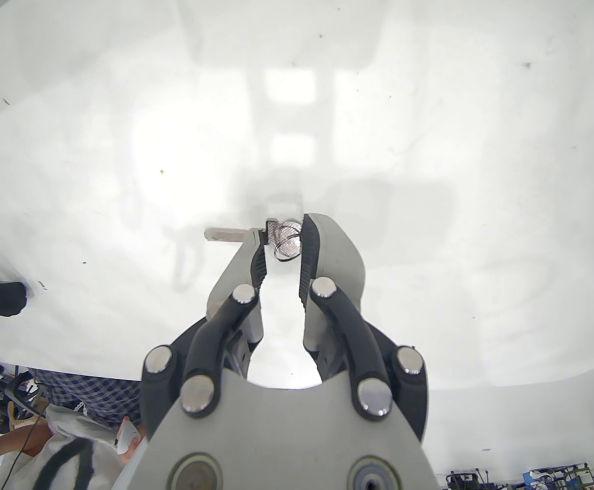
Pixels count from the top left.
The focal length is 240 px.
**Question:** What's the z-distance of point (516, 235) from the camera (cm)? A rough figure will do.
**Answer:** around 12 cm

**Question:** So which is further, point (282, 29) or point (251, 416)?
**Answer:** point (282, 29)

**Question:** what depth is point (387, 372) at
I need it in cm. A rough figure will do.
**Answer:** around 7 cm

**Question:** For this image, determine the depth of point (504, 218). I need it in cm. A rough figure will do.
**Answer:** around 12 cm

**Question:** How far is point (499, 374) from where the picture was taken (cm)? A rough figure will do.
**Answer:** around 23 cm

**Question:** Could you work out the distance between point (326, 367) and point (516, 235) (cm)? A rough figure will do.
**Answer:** around 13 cm

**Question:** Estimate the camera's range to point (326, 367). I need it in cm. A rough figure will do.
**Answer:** around 8 cm

